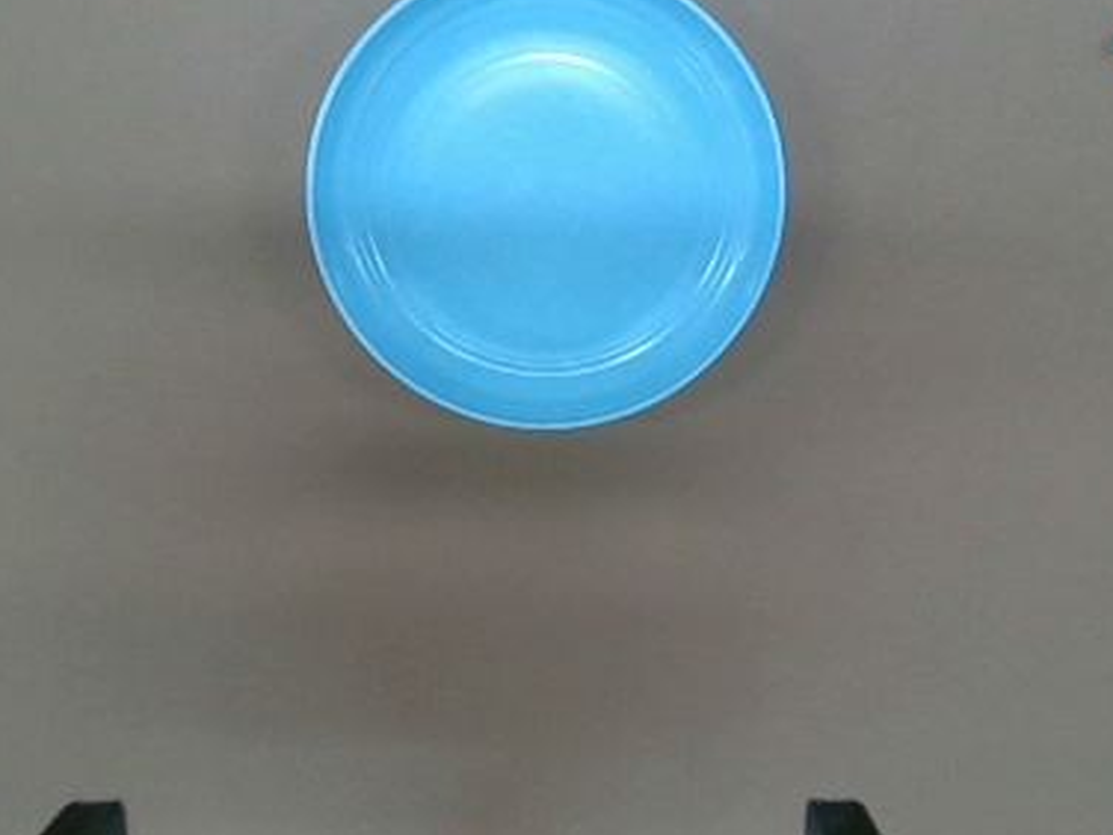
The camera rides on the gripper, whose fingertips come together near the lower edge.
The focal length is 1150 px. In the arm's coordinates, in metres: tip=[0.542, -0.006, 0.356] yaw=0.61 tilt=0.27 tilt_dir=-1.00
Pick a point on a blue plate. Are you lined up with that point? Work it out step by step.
Blue plate: at (549, 149)
Where the gripper would land: (524, 246)
Error right in the image ≈ 0.011 m
Error up in the image ≈ 0.041 m
Image right, in the arm's axes = (cos(yaw), sin(yaw)) = (cos(0.61), sin(0.61)) = (0.820, 0.573)
Image up, in the arm's axes = (-sin(yaw), cos(yaw)) = (-0.573, 0.820)
Move = error right × image right + error up × image up = 0.011 × (0.820, 0.573) + 0.041 × (-0.573, 0.820) = (-0.014, 0.040) m
New position = tip + move = (0.542, -0.006) + (-0.014, 0.040) = (0.528, 0.034) m
Length of the move = √((-0.014)² + 0.040²) = 0.042 m
Lined up (within 0.02 m)? 0.042 ≥ 0.02, so no
